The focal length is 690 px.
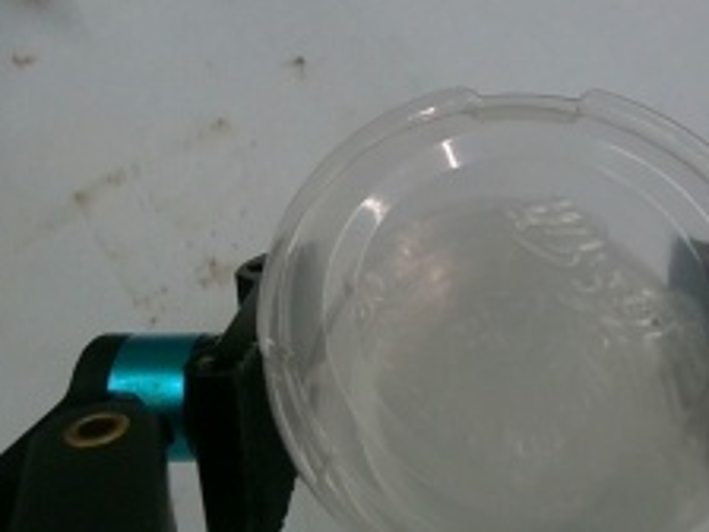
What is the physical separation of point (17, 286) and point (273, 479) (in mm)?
244

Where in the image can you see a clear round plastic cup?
(539,349)

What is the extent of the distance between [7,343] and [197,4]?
0.630ft

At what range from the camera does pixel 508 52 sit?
33.3 centimetres

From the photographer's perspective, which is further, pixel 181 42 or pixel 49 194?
pixel 181 42

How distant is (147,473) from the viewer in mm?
65

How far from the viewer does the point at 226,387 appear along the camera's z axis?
0.265ft

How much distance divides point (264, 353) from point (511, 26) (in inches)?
11.79

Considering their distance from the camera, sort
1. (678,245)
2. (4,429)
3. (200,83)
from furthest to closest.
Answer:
(200,83) > (4,429) > (678,245)

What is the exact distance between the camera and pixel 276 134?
321mm

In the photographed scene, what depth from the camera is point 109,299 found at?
290 millimetres

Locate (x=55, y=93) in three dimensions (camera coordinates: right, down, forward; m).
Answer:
(-0.142, -0.083, 0.344)

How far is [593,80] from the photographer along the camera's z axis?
32.1 centimetres

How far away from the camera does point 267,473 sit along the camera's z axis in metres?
0.088

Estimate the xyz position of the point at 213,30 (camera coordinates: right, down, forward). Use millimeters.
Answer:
(-70, -119, 355)

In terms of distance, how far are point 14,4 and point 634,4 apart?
1.057ft

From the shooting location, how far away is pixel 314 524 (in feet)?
0.792

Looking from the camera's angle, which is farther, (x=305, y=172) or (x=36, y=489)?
(x=305, y=172)
